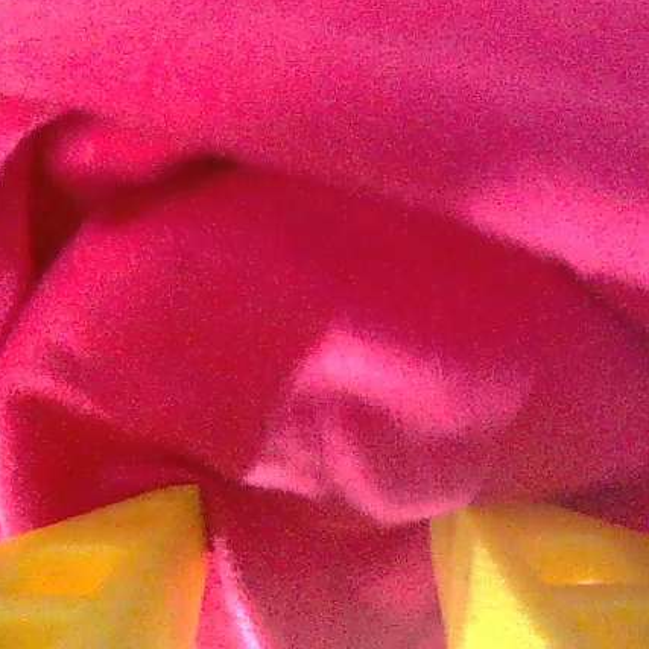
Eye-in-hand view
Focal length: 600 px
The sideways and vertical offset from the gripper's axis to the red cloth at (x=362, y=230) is 0.6 cm to the right and 4.3 cm up.
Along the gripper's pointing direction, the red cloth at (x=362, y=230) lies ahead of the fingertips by 0.9 cm.
